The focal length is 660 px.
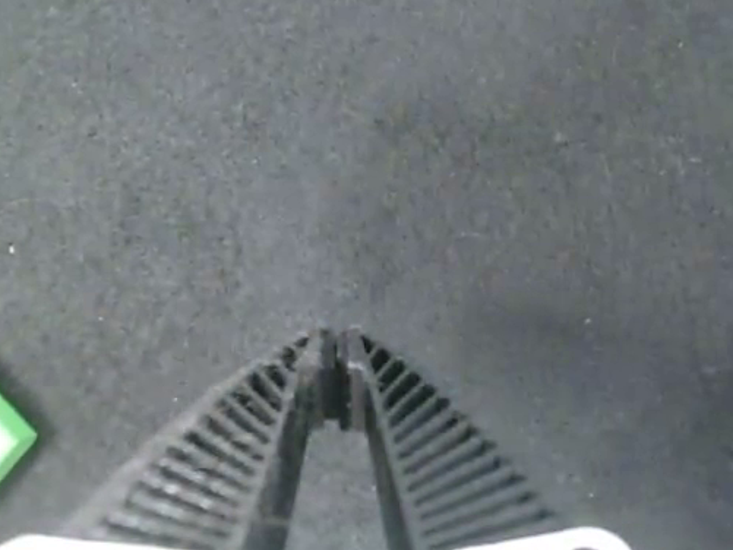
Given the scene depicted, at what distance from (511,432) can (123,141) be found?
116mm

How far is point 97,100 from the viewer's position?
0.17 m

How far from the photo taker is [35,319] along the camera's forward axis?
0.561 ft

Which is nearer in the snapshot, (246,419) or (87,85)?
(246,419)

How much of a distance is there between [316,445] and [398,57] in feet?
0.30

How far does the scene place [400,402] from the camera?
0.10 m

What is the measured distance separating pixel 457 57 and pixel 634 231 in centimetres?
5.4

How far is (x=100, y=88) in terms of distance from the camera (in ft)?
0.55

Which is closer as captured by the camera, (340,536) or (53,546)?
(53,546)

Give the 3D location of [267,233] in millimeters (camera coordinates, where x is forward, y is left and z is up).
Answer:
(157, 24, 10)

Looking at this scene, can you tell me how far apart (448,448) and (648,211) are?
0.07 m

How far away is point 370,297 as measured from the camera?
0.497 feet

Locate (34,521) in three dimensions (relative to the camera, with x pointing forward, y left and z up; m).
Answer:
(0.170, 0.083, -0.062)

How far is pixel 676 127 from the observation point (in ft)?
0.45

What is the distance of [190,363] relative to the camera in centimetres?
16.1

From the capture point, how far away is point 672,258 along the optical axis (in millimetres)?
138

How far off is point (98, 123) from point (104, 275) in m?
0.04

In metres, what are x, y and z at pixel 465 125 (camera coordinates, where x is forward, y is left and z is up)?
(0.147, -0.022, 0.034)

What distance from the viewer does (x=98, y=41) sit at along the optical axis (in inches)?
6.63

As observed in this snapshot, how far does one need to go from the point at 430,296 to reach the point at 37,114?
0.11m

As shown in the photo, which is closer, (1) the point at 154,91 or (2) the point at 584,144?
(2) the point at 584,144

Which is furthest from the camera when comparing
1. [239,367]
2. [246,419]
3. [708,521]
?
[239,367]

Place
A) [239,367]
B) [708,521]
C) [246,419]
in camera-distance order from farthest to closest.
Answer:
[239,367], [708,521], [246,419]
